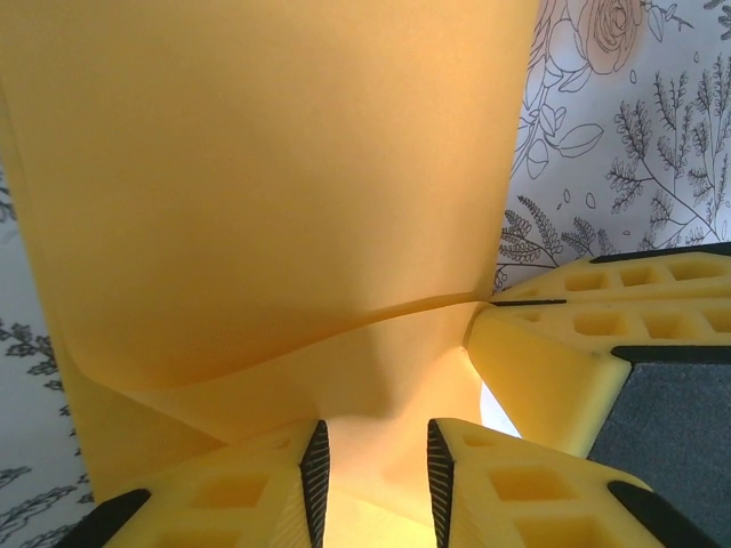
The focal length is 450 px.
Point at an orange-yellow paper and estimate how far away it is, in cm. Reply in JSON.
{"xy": [252, 179], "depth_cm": 7.5}
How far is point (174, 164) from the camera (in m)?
0.07
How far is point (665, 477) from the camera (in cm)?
8.6
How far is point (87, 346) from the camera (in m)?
0.07
